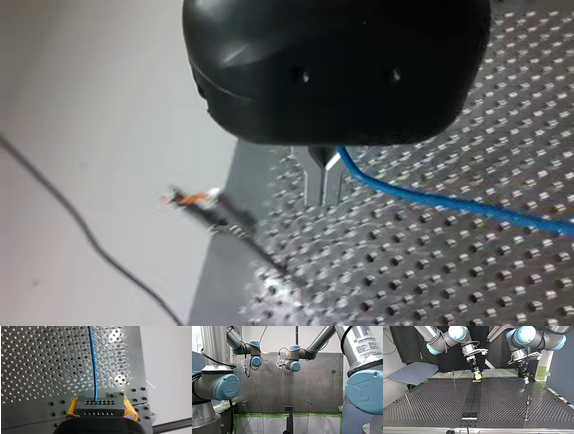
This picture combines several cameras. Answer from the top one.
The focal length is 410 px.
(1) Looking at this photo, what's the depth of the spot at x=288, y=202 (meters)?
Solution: Somewhere near 0.389 meters.
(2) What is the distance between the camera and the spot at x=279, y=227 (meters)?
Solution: Close to 0.380 meters.
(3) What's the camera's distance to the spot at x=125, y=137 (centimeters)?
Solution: Depth: 49.9 centimeters.
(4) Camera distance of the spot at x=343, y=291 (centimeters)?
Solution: It's roughly 34.1 centimeters from the lens.
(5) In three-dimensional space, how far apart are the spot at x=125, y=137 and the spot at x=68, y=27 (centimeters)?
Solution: Just about 26.9 centimeters.
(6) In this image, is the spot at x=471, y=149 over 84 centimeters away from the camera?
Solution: no
